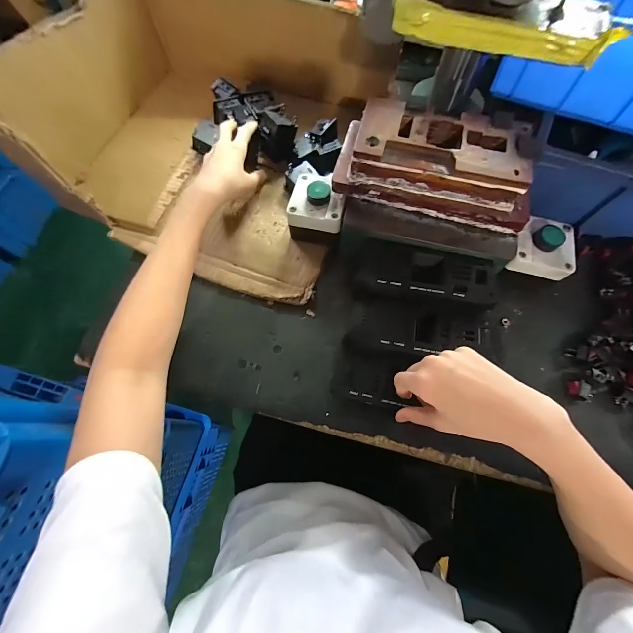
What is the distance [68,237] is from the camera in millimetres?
1133

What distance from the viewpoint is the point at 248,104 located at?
0.43 metres

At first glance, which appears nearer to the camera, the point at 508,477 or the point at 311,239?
the point at 508,477

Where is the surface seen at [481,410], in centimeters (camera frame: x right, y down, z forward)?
(13.5, 7.7, 23.8)

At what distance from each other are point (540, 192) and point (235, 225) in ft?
1.32

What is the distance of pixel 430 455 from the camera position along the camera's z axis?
30.4 centimetres

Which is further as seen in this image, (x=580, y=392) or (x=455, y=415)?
(x=580, y=392)

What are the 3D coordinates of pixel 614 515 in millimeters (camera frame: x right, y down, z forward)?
(240, 160, 233)

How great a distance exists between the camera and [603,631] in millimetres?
218

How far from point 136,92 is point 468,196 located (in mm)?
540

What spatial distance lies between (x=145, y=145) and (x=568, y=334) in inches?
27.91

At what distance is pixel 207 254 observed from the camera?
0.38 meters

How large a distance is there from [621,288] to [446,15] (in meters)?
0.36

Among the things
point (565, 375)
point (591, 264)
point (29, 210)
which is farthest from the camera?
point (29, 210)

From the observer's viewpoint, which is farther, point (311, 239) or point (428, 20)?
point (311, 239)

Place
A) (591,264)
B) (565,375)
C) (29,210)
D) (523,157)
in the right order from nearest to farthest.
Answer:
(523,157) → (565,375) → (591,264) → (29,210)

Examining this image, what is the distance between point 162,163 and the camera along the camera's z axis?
1.831 feet

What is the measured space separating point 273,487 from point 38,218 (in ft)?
4.90

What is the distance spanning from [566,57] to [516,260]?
0.18m

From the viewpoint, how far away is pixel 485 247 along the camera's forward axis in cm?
32.3

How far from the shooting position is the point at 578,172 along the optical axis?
0.34m

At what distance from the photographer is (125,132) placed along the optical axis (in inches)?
19.16

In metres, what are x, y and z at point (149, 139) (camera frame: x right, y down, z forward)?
(-0.299, -0.315, 0.524)
